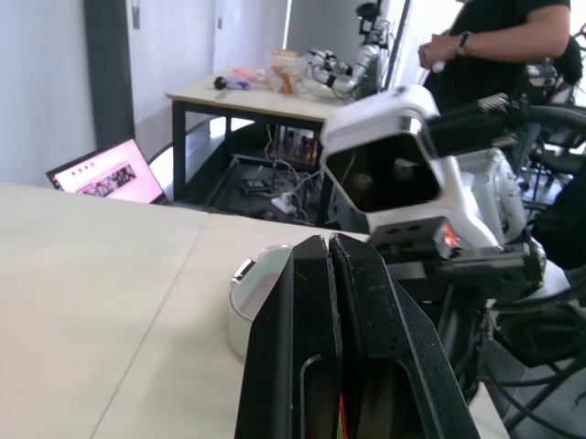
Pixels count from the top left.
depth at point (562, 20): 928 mm
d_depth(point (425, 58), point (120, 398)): 737 mm
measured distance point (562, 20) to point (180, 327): 1159 mm
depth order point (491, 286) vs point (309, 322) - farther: point (491, 286)
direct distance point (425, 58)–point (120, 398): 1124 mm
